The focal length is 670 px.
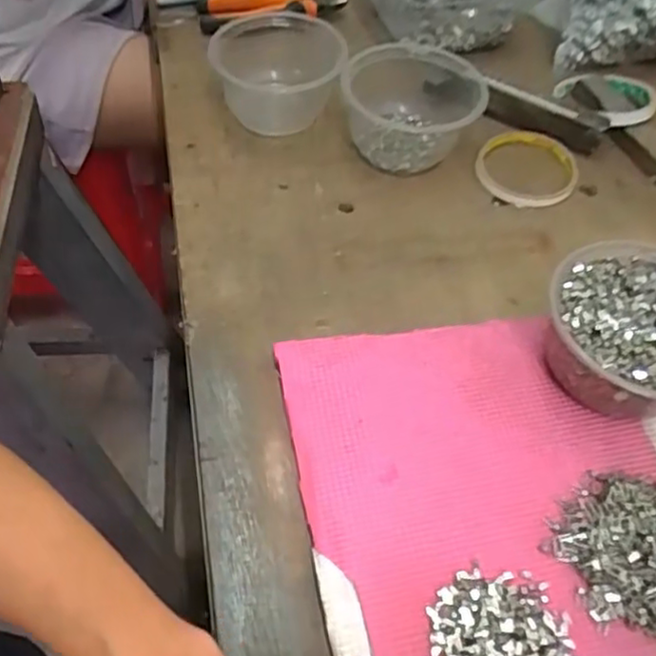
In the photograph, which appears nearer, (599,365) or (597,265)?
(599,365)

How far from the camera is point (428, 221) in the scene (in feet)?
1.786

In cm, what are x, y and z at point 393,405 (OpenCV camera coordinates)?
(4.0, 5.0, 43.1)

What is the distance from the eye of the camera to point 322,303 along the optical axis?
48.4cm

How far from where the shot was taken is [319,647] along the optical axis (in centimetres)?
35.2

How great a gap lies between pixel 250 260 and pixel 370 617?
0.261 meters

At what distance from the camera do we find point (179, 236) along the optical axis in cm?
50.7

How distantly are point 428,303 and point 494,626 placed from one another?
23.1 cm

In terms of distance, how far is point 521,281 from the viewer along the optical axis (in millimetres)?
521

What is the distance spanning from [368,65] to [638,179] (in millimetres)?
247

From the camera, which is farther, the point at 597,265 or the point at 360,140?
the point at 360,140

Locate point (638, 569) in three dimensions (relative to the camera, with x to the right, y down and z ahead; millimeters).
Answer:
(166, 130, 379)

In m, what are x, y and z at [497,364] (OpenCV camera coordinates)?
(0.110, 0.024, 0.454)

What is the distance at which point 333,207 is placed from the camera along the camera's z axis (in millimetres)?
546

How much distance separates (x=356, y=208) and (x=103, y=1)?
2.038 ft

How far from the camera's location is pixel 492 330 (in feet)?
1.549

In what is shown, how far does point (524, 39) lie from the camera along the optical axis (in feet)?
2.281

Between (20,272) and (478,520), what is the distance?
99.1cm

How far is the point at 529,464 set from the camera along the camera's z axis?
41.8 cm

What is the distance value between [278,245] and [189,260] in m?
0.068

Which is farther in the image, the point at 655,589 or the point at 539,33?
the point at 539,33

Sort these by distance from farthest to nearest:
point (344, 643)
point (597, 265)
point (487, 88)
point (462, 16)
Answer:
1. point (462, 16)
2. point (487, 88)
3. point (597, 265)
4. point (344, 643)

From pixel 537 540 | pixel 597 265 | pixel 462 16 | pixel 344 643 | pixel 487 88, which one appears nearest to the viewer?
pixel 344 643
